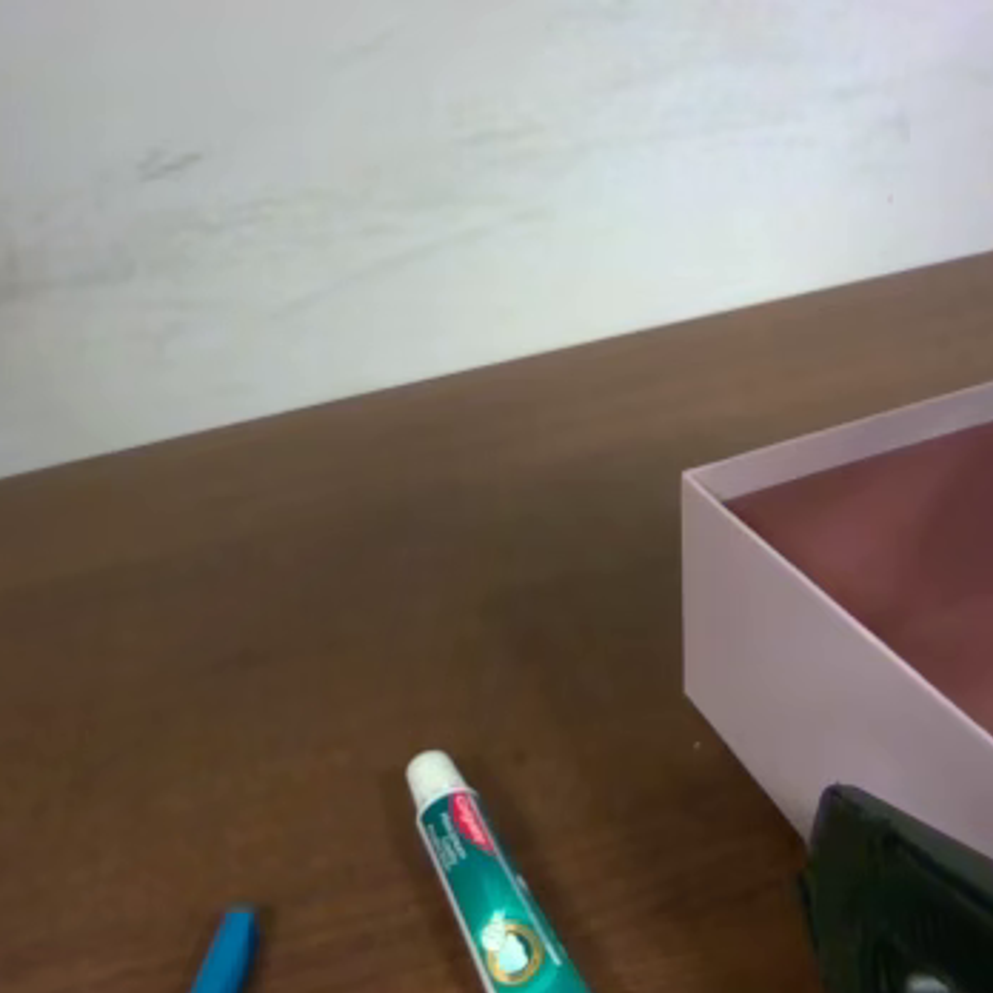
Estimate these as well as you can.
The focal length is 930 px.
> How far forward, along the gripper's axis, is the toothpaste from the tips of the jaws? In cm, please. Reply in plain English.
Around 9.3 cm to go.
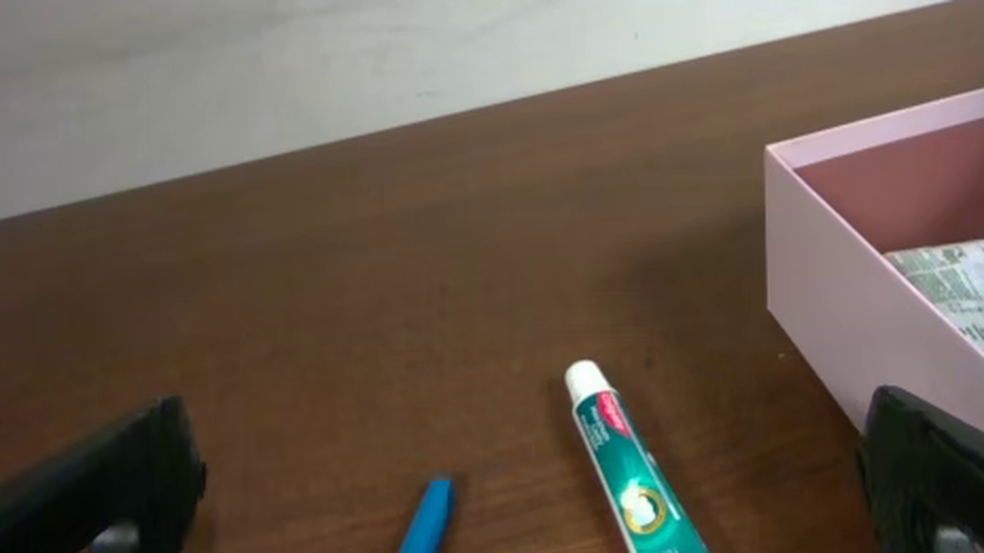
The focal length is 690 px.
> How far forward, along the gripper's axis, is the toothpaste near (671, 534) from the tips of the jaws? In cm, please. Reply in plain English.
Around 8.7 cm to go.
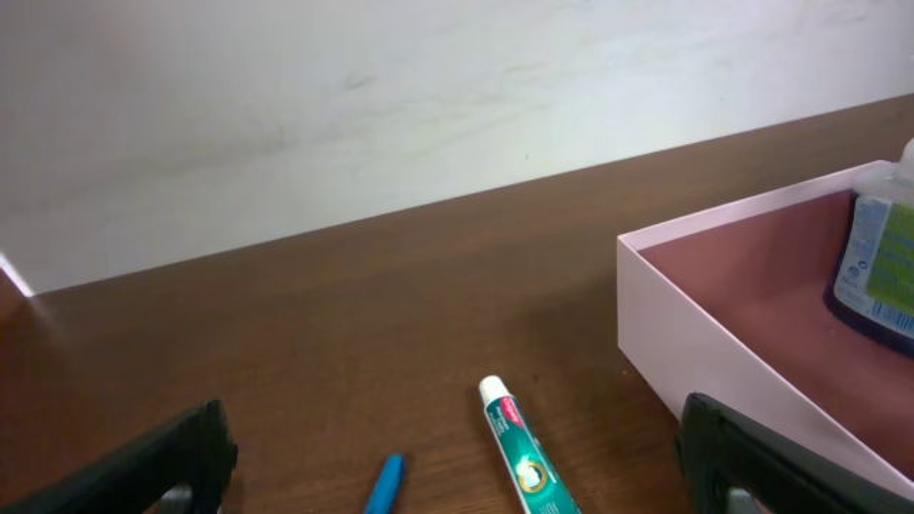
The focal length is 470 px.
> How far forward, along the gripper's axis, is the blue mouthwash bottle from the tips of the jaws? In cm, please. Reply in plain English.
Around 17.5 cm to go.
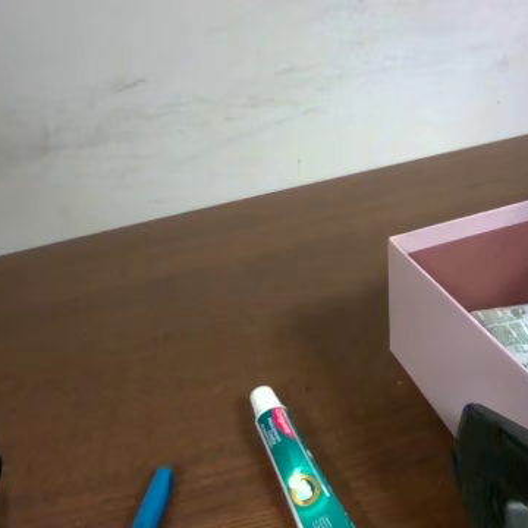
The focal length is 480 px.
> How far forward, along the gripper's axis, is the toothpaste near (288, 455) from the tips of the jaws? In cm, please. Reply in plain English.
Around 11.7 cm to go.
